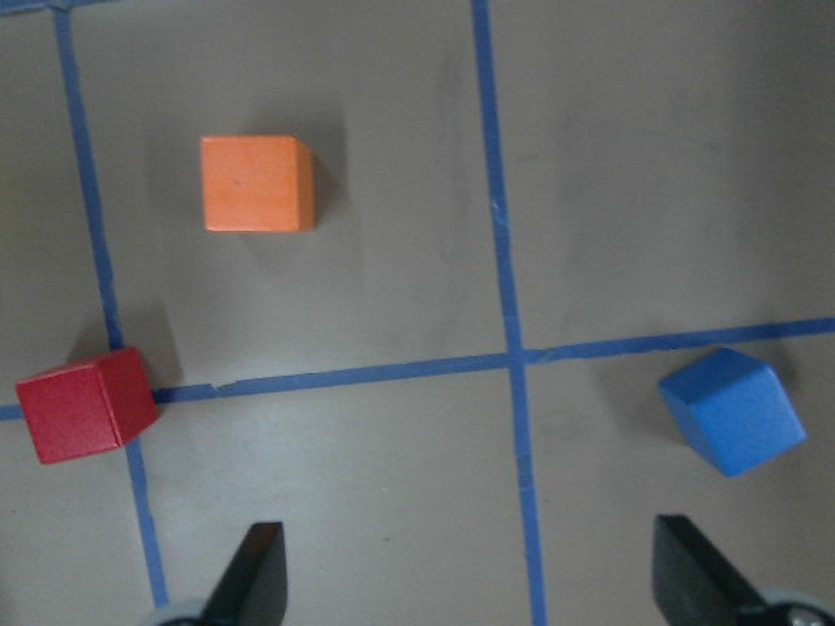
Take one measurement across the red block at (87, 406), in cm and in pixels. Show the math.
Real size ≈ 5.1 cm
Edges: (75, 362), (100, 451)
Apparent size = √((100 − 75)² + (451 − 362)²) = 92 px
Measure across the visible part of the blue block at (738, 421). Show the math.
Real size ≈ 6.7 cm
Edges: (705, 358), (760, 463)
Apparent size = √((760 − 705)² + (463 − 358)²) = 119 px
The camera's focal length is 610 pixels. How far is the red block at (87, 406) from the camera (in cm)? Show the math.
Depth = focal length × real size / apparent size = 610 × 5.1 / 92 = 33.8 cm
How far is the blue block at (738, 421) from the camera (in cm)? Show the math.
Depth = focal length × real size / apparent size = 610 × 6.7 / 119 = 34.3 cm
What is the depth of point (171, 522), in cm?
39.3
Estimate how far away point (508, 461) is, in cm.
38.6
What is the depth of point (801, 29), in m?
0.35
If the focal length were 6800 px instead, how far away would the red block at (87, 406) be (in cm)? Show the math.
Depth = focal length × real size / apparent size = 6800 × 5.1 / 92 = 377.0 cm
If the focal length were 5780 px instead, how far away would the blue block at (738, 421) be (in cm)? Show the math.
Depth = focal length × real size / apparent size = 5780 × 6.7 / 119 = 325.4 cm
